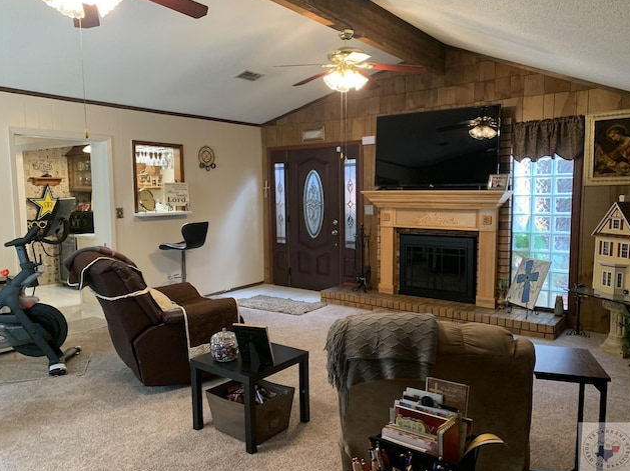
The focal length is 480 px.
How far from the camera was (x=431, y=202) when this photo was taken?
5.36 meters

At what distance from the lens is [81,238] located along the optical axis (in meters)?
6.03

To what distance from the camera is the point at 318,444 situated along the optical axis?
107 inches

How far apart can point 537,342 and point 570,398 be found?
1.17m

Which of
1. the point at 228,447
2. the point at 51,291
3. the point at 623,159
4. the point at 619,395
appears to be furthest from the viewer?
the point at 51,291

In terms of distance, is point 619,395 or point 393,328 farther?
point 619,395

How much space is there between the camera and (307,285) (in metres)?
6.92

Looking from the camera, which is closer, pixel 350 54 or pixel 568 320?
pixel 350 54

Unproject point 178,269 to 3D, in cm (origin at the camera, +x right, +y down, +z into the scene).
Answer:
(-174, 43, 614)

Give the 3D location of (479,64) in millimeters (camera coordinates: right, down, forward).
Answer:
(1795, -1871, 5254)

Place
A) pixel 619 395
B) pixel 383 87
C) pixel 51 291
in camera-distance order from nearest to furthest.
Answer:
1. pixel 619 395
2. pixel 383 87
3. pixel 51 291

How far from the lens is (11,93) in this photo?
14.8 ft

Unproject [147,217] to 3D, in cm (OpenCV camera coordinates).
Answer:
(-199, -21, 573)

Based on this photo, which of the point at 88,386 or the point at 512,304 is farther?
the point at 512,304

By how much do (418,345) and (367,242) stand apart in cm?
433

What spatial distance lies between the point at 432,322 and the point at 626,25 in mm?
1630

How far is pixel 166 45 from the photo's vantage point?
4297 mm

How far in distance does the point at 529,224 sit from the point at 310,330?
8.41 feet

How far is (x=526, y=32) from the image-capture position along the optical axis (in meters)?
3.12

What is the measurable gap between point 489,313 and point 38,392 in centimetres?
403

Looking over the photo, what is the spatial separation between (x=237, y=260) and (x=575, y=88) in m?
4.65

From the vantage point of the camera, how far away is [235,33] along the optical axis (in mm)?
4323

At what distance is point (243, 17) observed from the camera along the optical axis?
4.04 m
